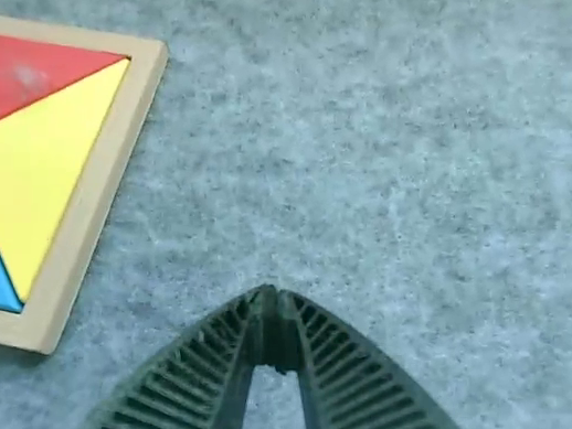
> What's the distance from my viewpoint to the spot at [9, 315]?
158 mm.
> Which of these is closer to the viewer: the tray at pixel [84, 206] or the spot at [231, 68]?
The tray at pixel [84, 206].
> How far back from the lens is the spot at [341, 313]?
161 mm.
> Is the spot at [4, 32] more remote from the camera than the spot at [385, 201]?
Yes.
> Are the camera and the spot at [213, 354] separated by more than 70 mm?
Yes.
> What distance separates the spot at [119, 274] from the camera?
171 mm.
